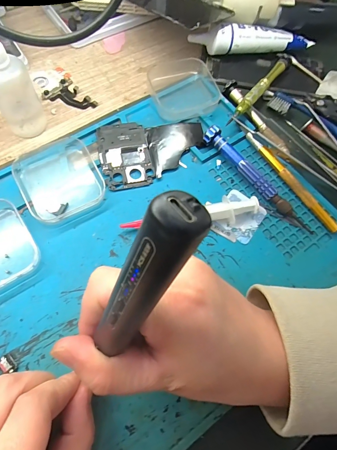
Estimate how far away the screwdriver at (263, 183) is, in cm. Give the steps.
Edges: (207, 129), (311, 233)
True size across the view ≈ 12.9 cm
Size in the image = sqrt((311 - 207)^2 + (233 - 129)^2) = 147 px
Focal length ≈ 270 px
Depth = focal length * true size / size in the image = 270 * 12.9 / 147 = 23.7 cm
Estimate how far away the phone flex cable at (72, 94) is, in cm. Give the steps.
Edges: (44, 90), (98, 104)
True size across the view ≈ 5.7 cm
Size in the image = sqrt((98 - 44)^2 + (104 - 90)^2) = 56 px
Depth = focal length * true size / size in the image = 270 * 5.7 / 56 = 27.5 cm
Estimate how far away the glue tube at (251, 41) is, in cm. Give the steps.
Edges: (189, 42), (302, 36)
True size across the view ≈ 12.4 cm
Size in the image = sqrt((302 - 189)^2 + (42 - 36)^2) = 113 px
Depth = focal length * true size / size in the image = 270 * 12.4 / 113 = 29.6 cm
